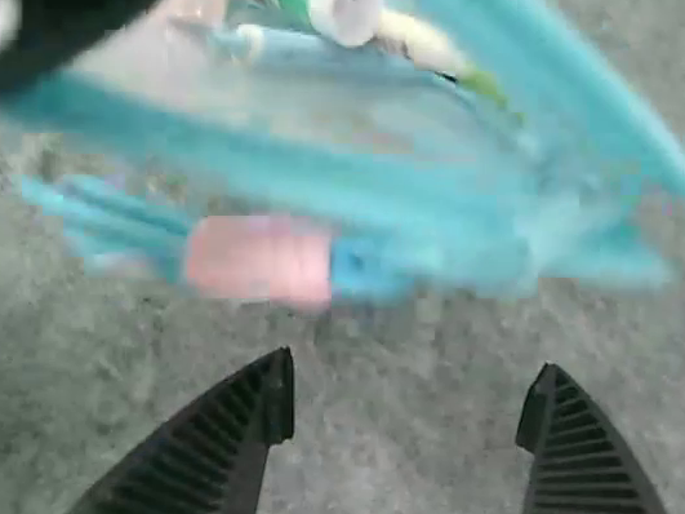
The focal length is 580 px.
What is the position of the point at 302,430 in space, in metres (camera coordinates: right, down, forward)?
(-0.017, 0.075, 0.249)

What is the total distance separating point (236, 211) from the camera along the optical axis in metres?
0.254

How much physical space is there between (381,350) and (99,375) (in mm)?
119

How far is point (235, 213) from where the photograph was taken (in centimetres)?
25.4

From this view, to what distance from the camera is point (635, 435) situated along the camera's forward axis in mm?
268

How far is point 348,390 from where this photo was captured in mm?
253

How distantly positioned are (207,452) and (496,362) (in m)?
0.190

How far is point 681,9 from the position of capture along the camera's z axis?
292 mm

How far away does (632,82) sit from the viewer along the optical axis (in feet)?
0.936

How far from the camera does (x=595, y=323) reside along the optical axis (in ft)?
0.888

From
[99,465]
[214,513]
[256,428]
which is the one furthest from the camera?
[99,465]

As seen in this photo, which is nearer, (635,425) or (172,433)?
(172,433)

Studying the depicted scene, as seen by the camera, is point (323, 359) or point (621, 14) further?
point (621, 14)

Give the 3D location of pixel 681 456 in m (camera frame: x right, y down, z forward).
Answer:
(0.159, 0.093, 0.270)

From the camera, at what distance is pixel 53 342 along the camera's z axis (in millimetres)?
240

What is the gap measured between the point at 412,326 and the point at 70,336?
14.5cm

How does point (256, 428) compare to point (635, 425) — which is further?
point (635, 425)

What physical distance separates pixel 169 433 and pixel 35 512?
17.7cm

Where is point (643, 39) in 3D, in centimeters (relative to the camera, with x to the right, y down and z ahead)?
(14.6, -10.6, 28.8)

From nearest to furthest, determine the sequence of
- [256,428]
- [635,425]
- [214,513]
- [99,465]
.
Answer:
1. [214,513]
2. [256,428]
3. [99,465]
4. [635,425]

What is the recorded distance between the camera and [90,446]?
0.238 meters

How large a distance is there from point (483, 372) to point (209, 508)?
195 mm

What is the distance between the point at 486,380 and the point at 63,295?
0.611 feet
